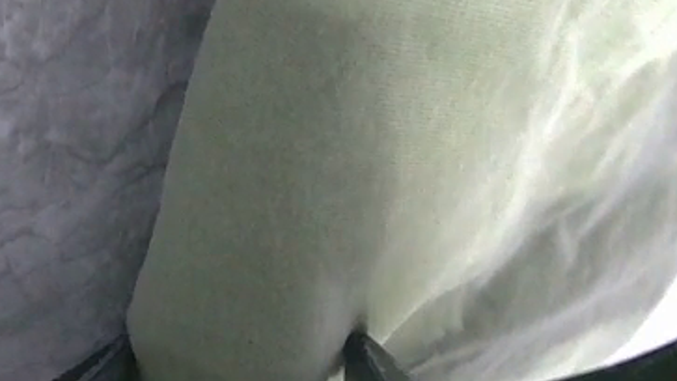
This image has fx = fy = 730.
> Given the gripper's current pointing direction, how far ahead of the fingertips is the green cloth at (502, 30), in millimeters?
approximately 22 millimeters
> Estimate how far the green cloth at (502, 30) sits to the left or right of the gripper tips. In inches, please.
right by 1.7 inches
